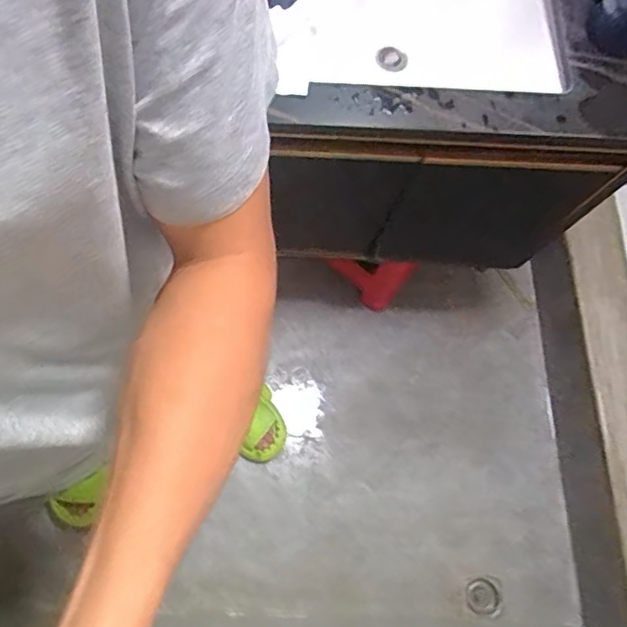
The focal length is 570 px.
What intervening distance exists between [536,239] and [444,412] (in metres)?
0.528

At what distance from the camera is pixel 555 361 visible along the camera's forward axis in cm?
147.6

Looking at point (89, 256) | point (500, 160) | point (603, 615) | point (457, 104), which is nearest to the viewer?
point (89, 256)

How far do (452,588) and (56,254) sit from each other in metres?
1.341

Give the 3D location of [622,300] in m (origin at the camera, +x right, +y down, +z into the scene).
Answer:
(0.694, -0.033, 1.404)

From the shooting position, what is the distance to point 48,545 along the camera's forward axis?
4.140 ft

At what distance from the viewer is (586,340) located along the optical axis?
137.5 centimetres

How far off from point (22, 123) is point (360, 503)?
1334mm

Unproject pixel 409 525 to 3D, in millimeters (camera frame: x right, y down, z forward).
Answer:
(214, 495, 1393)

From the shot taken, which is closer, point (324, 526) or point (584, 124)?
point (584, 124)

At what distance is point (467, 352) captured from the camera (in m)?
1.533

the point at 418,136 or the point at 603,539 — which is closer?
the point at 418,136

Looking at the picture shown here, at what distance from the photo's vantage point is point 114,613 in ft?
0.780

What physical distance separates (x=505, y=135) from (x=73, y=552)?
1233mm

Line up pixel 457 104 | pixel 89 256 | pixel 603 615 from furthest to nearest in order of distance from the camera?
pixel 603 615
pixel 457 104
pixel 89 256

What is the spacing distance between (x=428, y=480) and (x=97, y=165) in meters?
1.342

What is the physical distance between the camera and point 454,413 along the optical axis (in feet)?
4.891

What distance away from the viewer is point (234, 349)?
298mm

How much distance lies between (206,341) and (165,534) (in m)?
0.095

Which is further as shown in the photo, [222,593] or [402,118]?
[222,593]

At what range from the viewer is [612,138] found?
860 millimetres

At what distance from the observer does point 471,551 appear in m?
1.383

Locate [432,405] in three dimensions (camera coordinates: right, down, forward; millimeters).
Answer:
(288, 229, 1494)
